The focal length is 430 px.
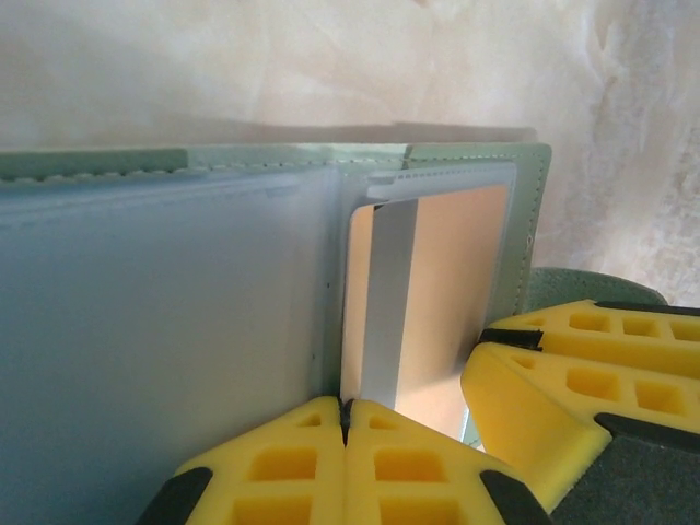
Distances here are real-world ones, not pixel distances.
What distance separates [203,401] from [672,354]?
0.107 metres

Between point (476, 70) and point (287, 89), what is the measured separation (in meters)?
0.052

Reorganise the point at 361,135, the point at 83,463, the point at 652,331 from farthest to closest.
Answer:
the point at 652,331, the point at 361,135, the point at 83,463

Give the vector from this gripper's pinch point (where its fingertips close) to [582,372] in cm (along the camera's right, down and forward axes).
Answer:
(5.4, -1.0, 0.4)

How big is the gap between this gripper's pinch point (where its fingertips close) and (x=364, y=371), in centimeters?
1.2

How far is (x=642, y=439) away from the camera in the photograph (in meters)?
0.077

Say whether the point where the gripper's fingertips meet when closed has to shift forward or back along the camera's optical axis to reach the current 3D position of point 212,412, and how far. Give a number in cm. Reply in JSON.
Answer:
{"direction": "back", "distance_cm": 2.0}

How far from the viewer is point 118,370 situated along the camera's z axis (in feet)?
0.200

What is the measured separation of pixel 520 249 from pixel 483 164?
0.036m

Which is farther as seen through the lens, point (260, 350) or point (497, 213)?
point (497, 213)

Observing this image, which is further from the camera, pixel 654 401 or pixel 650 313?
pixel 650 313

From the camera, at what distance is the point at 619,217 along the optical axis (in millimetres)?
188

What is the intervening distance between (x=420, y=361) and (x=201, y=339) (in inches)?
2.36

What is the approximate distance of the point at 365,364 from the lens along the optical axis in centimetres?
9.4

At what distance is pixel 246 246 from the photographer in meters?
0.069

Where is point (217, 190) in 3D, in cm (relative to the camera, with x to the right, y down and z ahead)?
(-1.9, -1.1, 6.4)

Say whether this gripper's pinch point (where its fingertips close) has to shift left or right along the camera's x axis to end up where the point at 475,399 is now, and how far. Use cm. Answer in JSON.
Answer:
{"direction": "right", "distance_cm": 3.3}

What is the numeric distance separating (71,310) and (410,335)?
0.071m

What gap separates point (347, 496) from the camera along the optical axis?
0.190 ft

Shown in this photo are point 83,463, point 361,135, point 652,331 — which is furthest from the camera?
point 652,331

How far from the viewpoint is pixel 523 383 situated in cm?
9.6

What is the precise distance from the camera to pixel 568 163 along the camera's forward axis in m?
0.142

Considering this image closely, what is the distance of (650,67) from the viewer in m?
0.162

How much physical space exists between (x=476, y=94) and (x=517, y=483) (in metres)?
0.083

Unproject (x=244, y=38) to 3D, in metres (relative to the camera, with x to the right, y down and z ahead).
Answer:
(-0.015, -0.034, 0.064)

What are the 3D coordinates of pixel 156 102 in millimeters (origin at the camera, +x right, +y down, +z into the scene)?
(-25, -22, 59)
